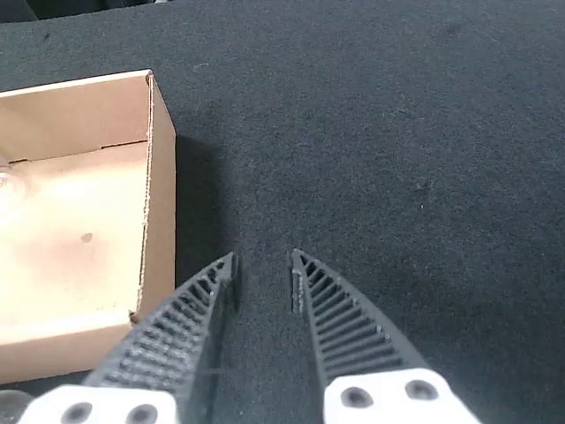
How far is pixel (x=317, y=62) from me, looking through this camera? 12 inches
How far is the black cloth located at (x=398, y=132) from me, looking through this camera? 10 inches
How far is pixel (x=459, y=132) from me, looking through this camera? 10 inches
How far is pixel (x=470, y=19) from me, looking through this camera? 12 inches
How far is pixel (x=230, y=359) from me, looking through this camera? 8 inches
